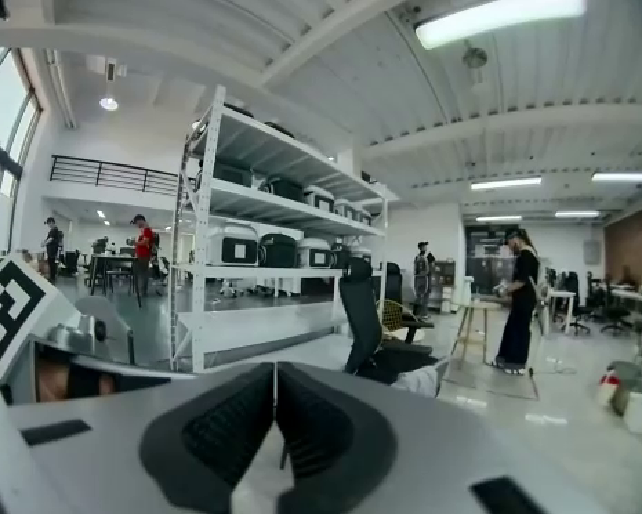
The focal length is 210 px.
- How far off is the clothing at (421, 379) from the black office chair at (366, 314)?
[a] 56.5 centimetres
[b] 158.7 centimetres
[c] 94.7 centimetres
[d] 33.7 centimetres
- c
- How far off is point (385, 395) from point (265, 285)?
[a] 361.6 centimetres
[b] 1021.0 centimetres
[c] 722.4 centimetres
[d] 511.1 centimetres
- d
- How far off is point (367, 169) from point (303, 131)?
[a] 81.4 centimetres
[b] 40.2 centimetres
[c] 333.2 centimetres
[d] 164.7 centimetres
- d
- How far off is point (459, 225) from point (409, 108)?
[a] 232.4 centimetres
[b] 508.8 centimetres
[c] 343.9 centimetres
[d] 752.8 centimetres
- c
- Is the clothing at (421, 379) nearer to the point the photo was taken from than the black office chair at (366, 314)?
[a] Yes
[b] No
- a
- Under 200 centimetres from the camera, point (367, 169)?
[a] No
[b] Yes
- a
